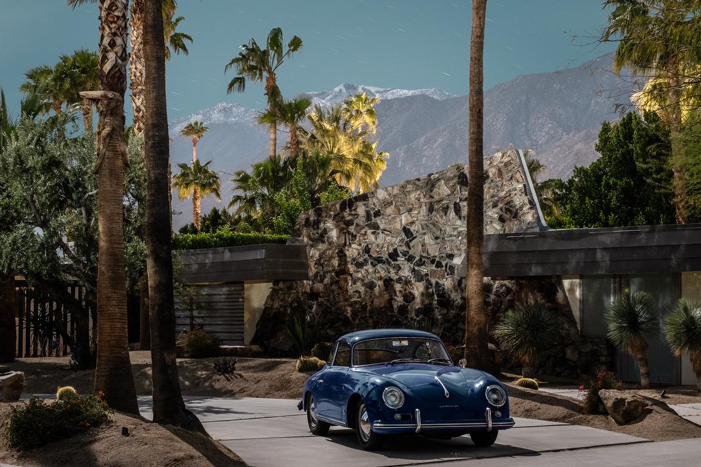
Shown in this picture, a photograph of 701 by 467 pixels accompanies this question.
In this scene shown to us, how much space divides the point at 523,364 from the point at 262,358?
6506 mm

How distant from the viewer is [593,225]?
35325 millimetres

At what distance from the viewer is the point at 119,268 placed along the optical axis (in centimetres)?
1585

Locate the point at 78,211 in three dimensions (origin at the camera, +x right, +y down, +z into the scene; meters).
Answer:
(-6.06, -0.49, 22.94)

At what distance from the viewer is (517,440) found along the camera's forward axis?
13827mm

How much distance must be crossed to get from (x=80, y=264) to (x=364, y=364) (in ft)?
37.1

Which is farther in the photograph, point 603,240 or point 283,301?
point 283,301

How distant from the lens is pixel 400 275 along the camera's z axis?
1083 inches

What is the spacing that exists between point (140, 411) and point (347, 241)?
13.1 m

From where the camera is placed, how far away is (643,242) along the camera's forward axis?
71.9 ft

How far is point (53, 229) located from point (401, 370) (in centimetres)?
1214

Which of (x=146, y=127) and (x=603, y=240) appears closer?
(x=146, y=127)

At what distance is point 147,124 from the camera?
13.8 metres

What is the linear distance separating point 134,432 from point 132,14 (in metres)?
16.1

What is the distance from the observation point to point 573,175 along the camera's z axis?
37.7 m

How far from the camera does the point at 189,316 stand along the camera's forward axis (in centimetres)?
3321

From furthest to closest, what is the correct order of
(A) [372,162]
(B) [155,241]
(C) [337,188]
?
(A) [372,162]
(C) [337,188]
(B) [155,241]

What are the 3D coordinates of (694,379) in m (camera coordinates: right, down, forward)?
(7.88, 3.35, 22.67)

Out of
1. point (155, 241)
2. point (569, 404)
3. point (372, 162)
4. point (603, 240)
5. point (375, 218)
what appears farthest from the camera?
point (372, 162)

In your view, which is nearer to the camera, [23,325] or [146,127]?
[146,127]

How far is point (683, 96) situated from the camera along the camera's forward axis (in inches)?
448

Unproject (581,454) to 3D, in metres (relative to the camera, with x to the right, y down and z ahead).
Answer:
(2.93, 2.81, 12.67)

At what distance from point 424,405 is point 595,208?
24309 millimetres
